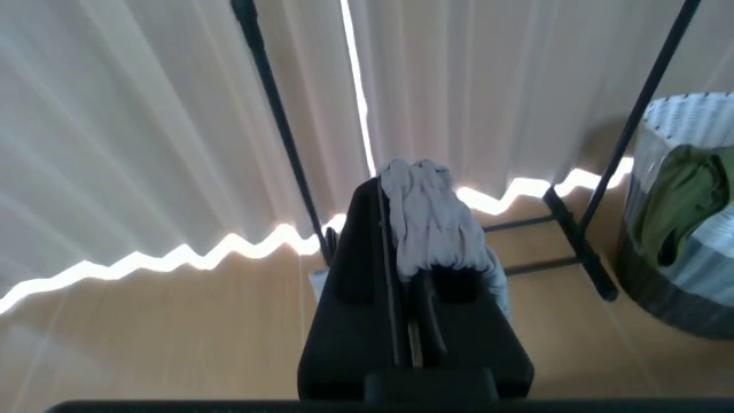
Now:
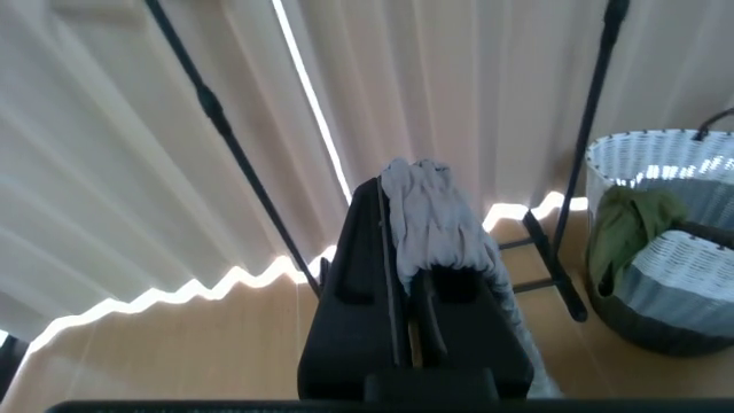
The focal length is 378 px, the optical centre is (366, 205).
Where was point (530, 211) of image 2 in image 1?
[552, 188]
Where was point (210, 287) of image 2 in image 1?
[202, 254]
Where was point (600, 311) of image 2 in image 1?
[632, 289]
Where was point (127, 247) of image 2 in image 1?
[111, 202]
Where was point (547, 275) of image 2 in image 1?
[572, 254]
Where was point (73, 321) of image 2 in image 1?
[42, 286]
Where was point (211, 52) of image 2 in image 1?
out of view
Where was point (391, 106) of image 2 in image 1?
[432, 50]
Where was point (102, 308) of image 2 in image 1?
[76, 271]
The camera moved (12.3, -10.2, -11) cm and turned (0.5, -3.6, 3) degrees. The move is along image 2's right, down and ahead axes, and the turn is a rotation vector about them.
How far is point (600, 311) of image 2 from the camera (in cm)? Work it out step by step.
Match in image 1: (632, 289)
Lens distortion: small
Without the rotation = (632, 289) rotated by (-0.5, 3.6, -3) degrees = (674, 281)
Parallax in x = 674 - 600 = 74 px
Pixels from centre = 674 - 366 = 308 px
Depth = (focal length * move right - pixels from centre * move ahead) / parallax = (378 * 12.3 - 308 * (-11)) / 74 = (4649.4 - (-3388)) / 74 = 8037.4 / 74 = 108.6 cm
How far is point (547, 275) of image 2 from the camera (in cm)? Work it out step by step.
Match in image 1: (572, 254)
Lens distortion: small
Without the rotation = (572, 254) rotated by (-0.5, 3.6, -3) degrees = (607, 247)
Parallax in x = 607 - 547 = 60 px
Pixels from centre = 607 - 366 = 241 px
Depth = (focal length * move right - pixels from centre * move ahead) / parallax = (378 * 12.3 - 241 * (-11)) / 60 = (4649.4 - (-2651)) / 60 = 7300.4 / 60 = 121.7 cm
